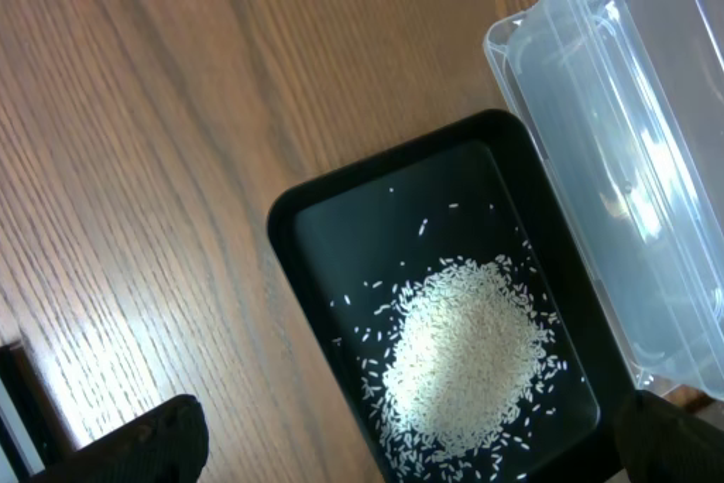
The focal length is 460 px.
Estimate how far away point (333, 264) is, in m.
0.309
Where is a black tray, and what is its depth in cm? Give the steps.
Position in the image: (346, 219)
Edge pixels: (340, 384), (589, 280)
Span in pixels = sqrt((589 - 340)^2 + (384 - 280)^2) = 270 px
Physical span: about 19.0 cm
Distance = focal length * physical span / span in pixels = 460 * 19.0 / 270 = 32.4 cm
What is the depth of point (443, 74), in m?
0.334
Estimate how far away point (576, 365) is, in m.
0.357
